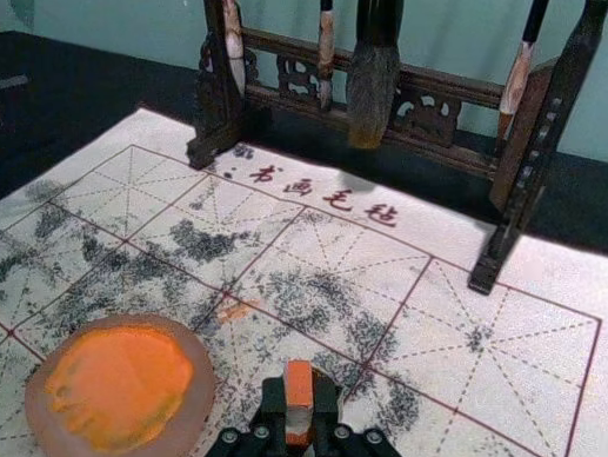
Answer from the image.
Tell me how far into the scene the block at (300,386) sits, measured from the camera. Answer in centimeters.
14.7 centimeters
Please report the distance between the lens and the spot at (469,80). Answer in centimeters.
27.5 centimeters
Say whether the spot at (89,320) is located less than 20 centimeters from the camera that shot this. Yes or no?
No
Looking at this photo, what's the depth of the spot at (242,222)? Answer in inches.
13.8 inches
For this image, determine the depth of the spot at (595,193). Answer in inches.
13.9 inches
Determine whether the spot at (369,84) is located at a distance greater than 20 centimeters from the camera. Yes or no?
Yes
